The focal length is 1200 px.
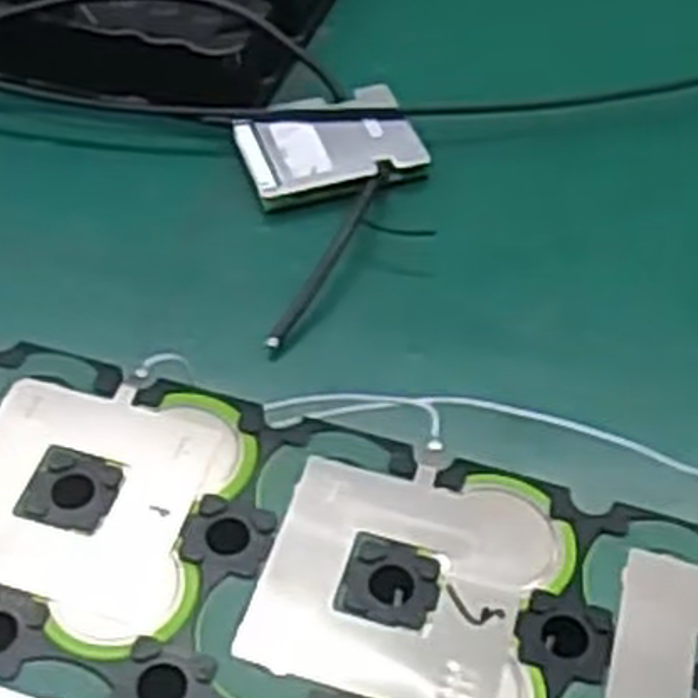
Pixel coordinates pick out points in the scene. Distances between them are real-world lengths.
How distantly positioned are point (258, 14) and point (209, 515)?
0.39 meters

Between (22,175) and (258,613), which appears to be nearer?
(258,613)

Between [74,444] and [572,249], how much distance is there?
313 mm

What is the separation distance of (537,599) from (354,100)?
380 millimetres

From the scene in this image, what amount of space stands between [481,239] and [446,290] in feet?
0.10

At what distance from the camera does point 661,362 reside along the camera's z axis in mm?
479

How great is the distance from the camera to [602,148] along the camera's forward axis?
55.5 cm

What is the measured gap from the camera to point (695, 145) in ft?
1.81

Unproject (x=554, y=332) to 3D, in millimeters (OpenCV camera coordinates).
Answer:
(83, -7, 494)

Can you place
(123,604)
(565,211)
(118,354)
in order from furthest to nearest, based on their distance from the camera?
(565,211) → (118,354) → (123,604)

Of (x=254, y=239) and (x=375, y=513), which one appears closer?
(x=375, y=513)

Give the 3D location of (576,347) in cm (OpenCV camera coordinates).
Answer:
(9.1, -0.1, 48.8)

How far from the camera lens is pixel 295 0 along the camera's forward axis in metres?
0.62

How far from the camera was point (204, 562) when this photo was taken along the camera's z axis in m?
0.24

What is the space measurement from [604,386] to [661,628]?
24.5 cm

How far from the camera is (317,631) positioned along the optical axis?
231 millimetres

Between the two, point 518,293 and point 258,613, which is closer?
point 258,613

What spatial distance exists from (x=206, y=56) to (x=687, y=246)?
237 millimetres

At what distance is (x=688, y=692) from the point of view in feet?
0.75

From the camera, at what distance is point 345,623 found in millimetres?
233

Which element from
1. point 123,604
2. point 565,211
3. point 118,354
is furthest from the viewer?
point 565,211

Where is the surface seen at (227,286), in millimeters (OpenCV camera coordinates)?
(-53, -27, 517)

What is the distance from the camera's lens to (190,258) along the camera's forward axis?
1.732ft
